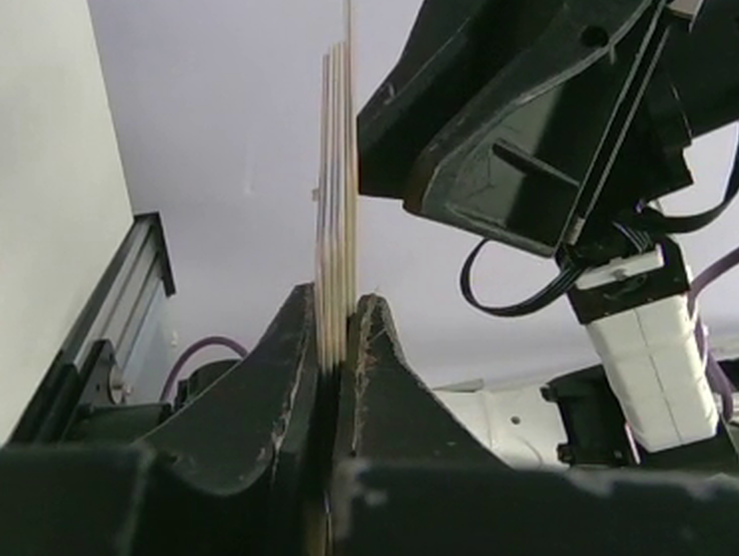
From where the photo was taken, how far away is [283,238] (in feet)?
2.707

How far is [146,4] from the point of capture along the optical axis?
68.2 centimetres

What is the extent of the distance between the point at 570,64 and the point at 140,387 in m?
0.579

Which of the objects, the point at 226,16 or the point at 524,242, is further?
the point at 226,16

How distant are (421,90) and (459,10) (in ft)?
0.107

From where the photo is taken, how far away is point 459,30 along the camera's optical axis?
21.5cm

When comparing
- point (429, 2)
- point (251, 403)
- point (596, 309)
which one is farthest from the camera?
point (596, 309)

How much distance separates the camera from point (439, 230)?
853 mm

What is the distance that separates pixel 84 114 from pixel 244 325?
33.0cm

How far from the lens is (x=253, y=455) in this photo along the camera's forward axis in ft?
0.245

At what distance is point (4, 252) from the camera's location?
0.456 m

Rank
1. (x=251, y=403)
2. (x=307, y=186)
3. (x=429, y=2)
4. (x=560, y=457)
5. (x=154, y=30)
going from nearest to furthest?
(x=251, y=403) → (x=429, y=2) → (x=560, y=457) → (x=154, y=30) → (x=307, y=186)

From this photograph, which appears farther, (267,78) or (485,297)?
(485,297)

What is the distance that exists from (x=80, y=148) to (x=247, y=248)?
254 mm

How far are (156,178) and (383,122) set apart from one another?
2.021 feet

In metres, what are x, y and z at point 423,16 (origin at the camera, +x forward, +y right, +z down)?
(0.218, 0.015, -0.074)

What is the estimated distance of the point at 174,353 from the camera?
2.764 ft

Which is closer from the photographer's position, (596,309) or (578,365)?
(596,309)

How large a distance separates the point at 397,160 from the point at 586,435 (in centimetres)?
39.7

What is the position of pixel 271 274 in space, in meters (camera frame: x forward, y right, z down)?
(0.846, -0.105, -0.005)

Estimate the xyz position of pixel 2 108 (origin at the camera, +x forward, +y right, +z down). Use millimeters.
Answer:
(465, -222, -103)

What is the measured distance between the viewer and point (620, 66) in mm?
227

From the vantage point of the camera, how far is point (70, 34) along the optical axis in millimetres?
592
